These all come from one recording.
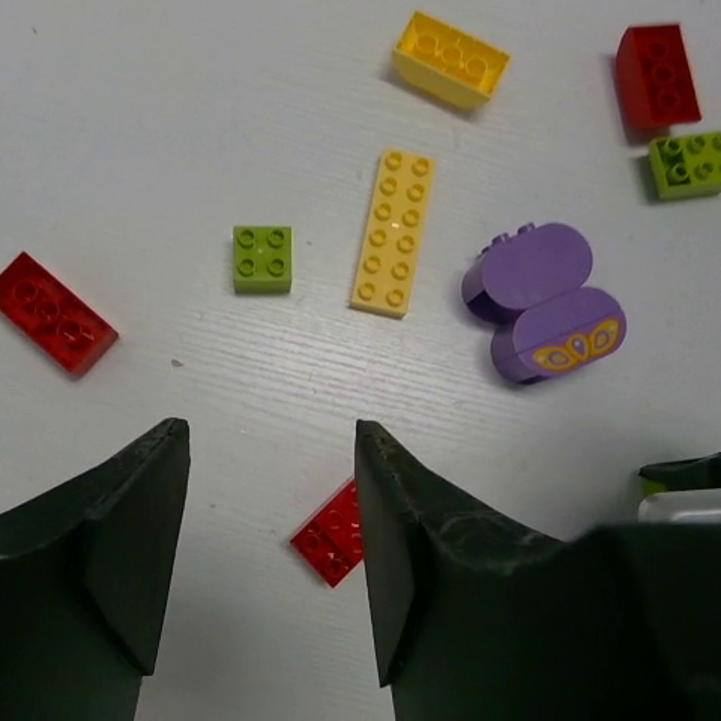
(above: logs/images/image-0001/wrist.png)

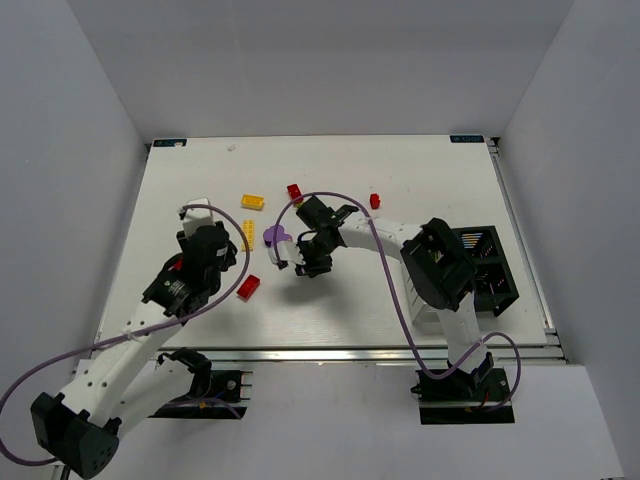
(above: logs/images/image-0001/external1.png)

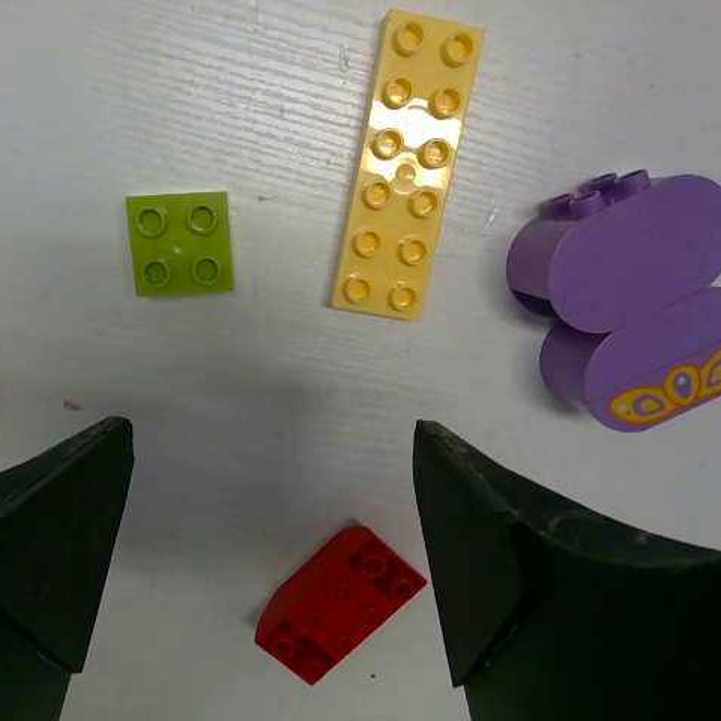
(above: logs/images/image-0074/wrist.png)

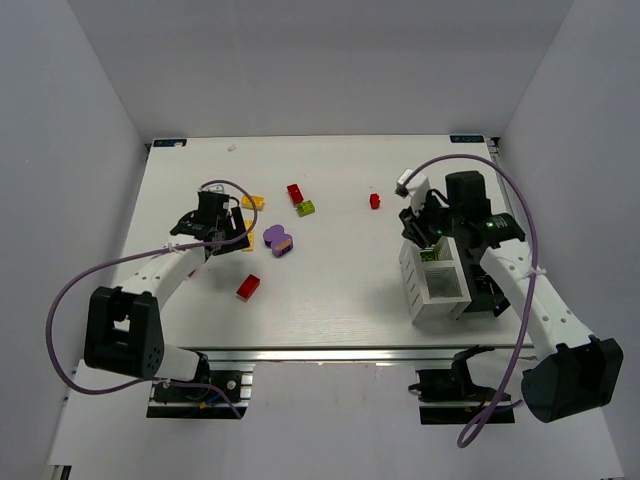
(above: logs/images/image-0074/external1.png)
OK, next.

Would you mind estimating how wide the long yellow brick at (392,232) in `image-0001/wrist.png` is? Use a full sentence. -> A grasp on the long yellow brick at (392,232) in `image-0001/wrist.png` requires a jaw opening of about 3 centimetres.
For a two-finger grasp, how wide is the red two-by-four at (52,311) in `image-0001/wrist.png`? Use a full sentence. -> To fit around the red two-by-four at (52,311) in `image-0001/wrist.png`, the fingers should spread 3 centimetres.
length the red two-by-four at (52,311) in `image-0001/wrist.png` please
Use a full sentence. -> Along its longest axis, the red two-by-four at (52,311) in `image-0001/wrist.png` measures 7 centimetres.
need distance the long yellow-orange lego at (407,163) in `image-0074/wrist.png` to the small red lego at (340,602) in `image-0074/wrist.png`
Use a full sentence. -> The vector from the long yellow-orange lego at (407,163) in `image-0074/wrist.png` to the small red lego at (340,602) in `image-0074/wrist.png` has a length of 16 centimetres.
